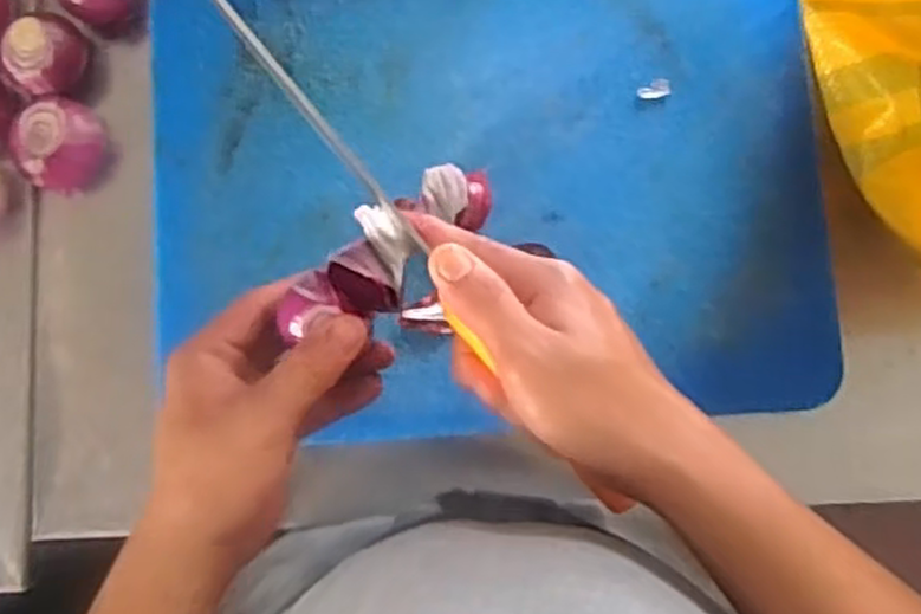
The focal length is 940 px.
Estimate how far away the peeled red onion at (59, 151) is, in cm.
56.9
